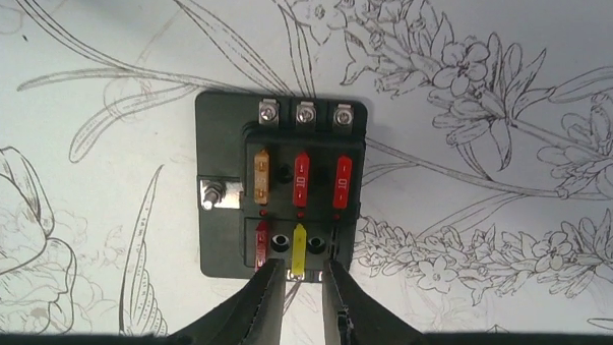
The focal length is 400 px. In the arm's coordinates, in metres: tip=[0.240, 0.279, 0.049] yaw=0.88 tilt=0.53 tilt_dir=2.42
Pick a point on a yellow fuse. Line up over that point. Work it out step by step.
Yellow fuse: at (300, 232)
Spot straight below the gripper: (294, 247)
Gap right in the picture ~ 0.002 m
Gap up in the picture ~ 0.007 m
Picture right, in the arm's axes = (cos(yaw), sin(yaw)) = (cos(0.88), sin(0.88)) = (0.637, 0.771)
Picture up, in the arm's axes = (-sin(yaw), cos(yaw)) = (-0.771, 0.637)
Move = gap right * picture right + gap up * picture up = 0.002 * (0.637, 0.771) + 0.007 * (-0.771, 0.637) = (-0.004, 0.006) m
New position = tip + move = (0.240, 0.279) + (-0.004, 0.006) = (0.236, 0.285) m
Distance to move = sqrt((-0.004)**2 + 0.006**2) = 0.007 m
Lined up to begin with (within 0.02 m)? 0.007 < 0.02, so yes
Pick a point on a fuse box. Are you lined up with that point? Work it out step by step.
Fuse box: at (282, 159)
Spot straight below the gripper: (294, 247)
Gap right in the picture ~ -0.005 m
Gap up in the picture ~ 0.036 m
Picture right, in the arm's axes = (cos(yaw), sin(yaw)) = (cos(0.88), sin(0.88)) = (0.637, 0.771)
Picture up, in the arm's axes = (-sin(yaw), cos(yaw)) = (-0.771, 0.637)
Move = gap right * picture right + gap up * picture up = -0.005 * (0.637, 0.771) + 0.036 * (-0.771, 0.637) = (-0.031, 0.019) m
New position = tip + move = (0.240, 0.279) + (-0.031, 0.019) = (0.209, 0.298) m
Distance to move = sqrt((-0.031)**2 + 0.019**2) = 0.036 m
Lined up (within 0.02 m)? 0.036 >= 0.02, so no
